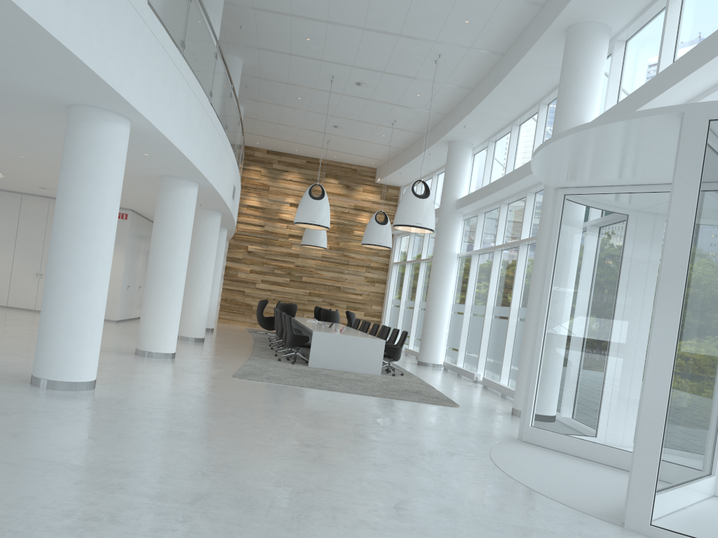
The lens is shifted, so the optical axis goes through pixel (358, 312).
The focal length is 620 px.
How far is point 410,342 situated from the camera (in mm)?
20794

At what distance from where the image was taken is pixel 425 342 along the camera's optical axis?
1684 centimetres

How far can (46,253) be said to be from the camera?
16.6 m

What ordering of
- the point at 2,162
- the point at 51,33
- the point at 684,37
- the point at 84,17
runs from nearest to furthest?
the point at 51,33 → the point at 84,17 → the point at 684,37 → the point at 2,162

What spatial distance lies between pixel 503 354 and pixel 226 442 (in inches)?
338

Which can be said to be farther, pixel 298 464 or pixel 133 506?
pixel 298 464

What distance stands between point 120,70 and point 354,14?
21.9 ft

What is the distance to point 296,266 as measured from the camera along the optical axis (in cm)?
2362

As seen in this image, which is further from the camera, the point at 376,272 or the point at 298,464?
the point at 376,272

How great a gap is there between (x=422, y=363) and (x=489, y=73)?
7.48 metres

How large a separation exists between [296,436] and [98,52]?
13.1ft

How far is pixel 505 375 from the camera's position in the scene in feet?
42.6

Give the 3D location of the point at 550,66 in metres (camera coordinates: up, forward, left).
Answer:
(4.45, 11.28, -3.48)

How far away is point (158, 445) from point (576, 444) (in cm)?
461

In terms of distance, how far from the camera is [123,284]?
17.1m

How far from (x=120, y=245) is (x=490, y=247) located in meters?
9.77

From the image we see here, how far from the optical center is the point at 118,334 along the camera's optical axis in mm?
13703

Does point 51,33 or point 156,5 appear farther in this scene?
point 156,5

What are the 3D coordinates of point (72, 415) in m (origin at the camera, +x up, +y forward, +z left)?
(-0.95, 5.73, 2.64)

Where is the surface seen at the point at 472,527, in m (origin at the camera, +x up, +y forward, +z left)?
(-1.44, 4.17, -0.76)

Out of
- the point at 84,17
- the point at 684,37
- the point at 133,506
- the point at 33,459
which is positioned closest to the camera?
the point at 133,506

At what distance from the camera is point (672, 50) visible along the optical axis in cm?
819

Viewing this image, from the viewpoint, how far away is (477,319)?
613 inches
